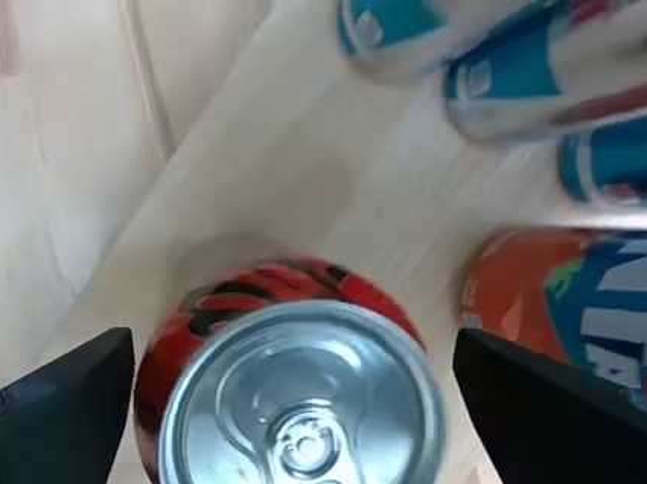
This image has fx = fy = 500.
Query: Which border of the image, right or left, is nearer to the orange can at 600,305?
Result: right
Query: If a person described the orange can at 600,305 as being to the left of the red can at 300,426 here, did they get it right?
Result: no
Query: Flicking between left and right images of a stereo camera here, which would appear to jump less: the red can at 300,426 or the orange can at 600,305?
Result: the orange can
